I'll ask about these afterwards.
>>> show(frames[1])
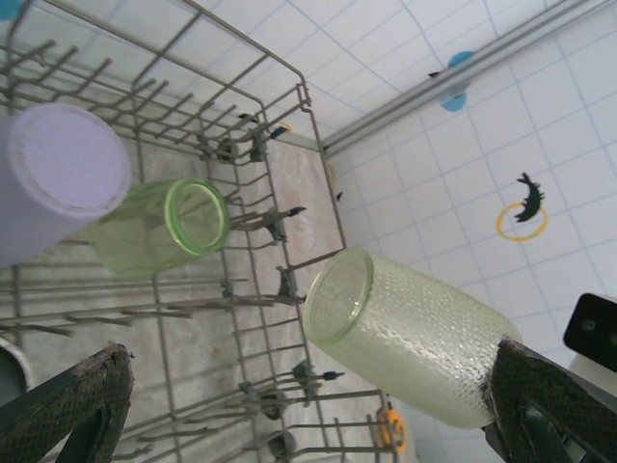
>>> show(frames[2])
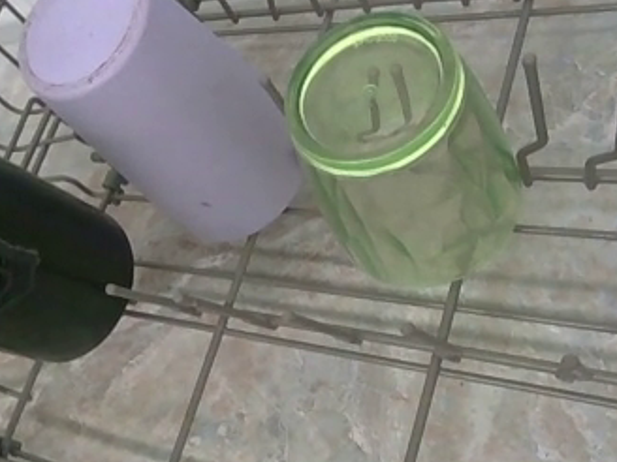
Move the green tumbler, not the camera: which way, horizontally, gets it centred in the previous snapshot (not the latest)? right
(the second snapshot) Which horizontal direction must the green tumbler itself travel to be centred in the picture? left
